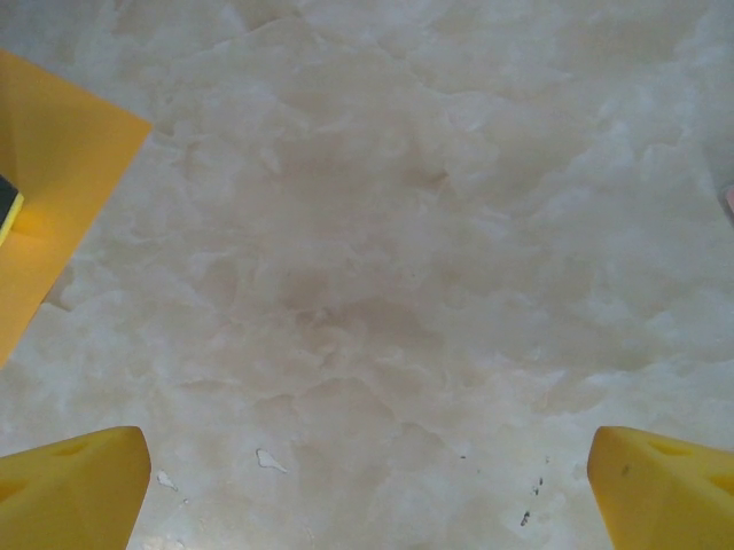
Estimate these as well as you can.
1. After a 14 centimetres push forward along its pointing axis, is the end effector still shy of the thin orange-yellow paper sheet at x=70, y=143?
Yes
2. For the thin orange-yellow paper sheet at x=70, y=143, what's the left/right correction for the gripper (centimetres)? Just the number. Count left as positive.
17.5
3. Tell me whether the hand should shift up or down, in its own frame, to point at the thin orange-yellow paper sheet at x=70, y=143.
up
